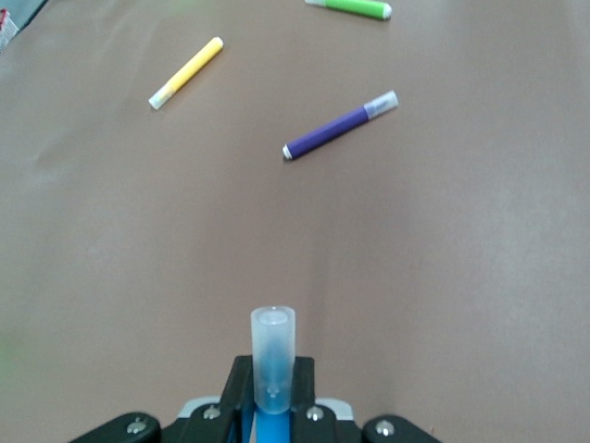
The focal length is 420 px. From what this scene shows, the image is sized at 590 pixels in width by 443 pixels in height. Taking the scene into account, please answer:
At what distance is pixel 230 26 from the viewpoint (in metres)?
0.610

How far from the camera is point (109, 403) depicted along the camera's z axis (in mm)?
384

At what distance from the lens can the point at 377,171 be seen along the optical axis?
1.362ft

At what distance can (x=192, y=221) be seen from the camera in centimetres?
45.7

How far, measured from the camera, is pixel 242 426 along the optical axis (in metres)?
0.128

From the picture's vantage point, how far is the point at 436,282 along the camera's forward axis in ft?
1.131

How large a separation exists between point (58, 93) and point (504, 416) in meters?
0.728

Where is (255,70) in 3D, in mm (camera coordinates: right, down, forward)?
(-50, -195, 547)

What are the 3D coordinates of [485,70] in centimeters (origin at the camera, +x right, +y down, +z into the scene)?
(19.8, -15.8, 43.5)

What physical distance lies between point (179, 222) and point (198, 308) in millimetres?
106

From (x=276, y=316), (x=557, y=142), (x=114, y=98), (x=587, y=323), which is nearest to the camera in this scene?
(x=276, y=316)

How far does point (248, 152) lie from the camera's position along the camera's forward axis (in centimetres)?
48.0

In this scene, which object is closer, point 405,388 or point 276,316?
point 276,316

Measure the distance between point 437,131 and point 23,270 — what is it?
49.5cm

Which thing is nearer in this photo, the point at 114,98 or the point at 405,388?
the point at 405,388

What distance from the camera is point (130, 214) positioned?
0.491 m

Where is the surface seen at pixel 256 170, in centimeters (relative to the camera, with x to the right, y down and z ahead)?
(-4.2, -5.6, 46.4)

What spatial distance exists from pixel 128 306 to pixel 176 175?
0.159 m

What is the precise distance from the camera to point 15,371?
43.4 cm

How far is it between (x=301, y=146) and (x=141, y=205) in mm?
200

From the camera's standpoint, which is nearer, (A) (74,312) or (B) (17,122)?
(A) (74,312)

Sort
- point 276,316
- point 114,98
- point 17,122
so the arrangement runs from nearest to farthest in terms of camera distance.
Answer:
point 276,316 < point 114,98 < point 17,122

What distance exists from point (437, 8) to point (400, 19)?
0.145ft
